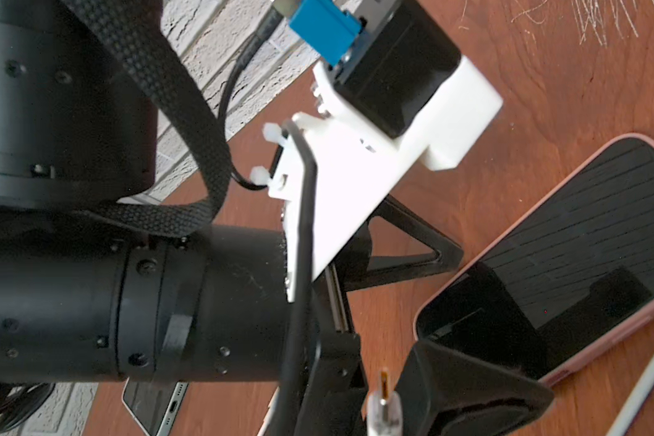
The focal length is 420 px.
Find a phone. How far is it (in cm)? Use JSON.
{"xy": [633, 227], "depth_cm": 19.1}
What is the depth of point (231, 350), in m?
0.147
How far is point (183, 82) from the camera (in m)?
0.113
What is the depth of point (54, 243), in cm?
13.2
